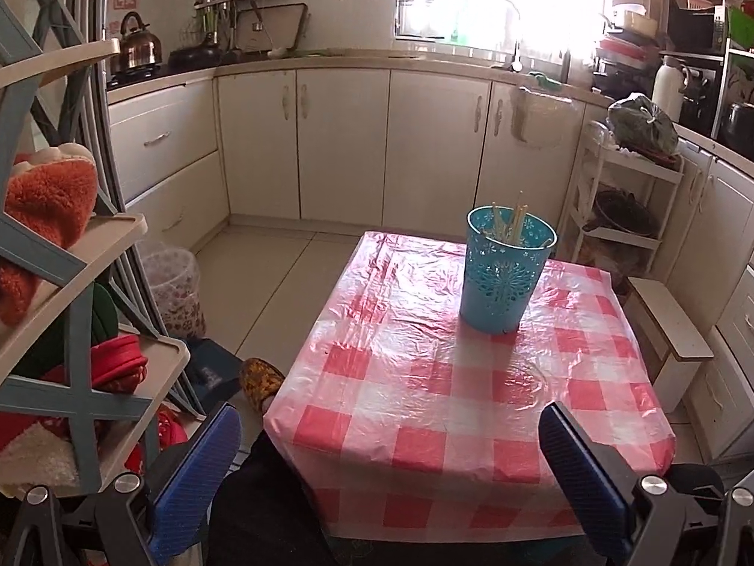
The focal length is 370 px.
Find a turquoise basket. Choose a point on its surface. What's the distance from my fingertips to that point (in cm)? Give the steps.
Where the fingertips would meet: at (386, 397), depth ≈ 13.1 cm
Turquoise basket: at (507, 278), depth ≈ 47.7 cm
Ahead = object depth - fingertip depth = 47.7 - 13.1 = 34.6 cm
Right of the fingertips ≈ 16.1 cm
Down from the fingertips ≈ -6.5 cm
Straight-line distance = √(ahead² + right² + down²) = √(34.6² + 16.1² + (-6.5)²) = 38.7 cm
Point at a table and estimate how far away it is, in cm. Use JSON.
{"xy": [468, 428], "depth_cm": 40.8}
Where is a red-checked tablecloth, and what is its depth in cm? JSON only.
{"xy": [390, 392], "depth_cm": 44.6}
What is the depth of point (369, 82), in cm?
120.8
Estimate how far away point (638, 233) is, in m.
1.13
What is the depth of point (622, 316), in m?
0.60
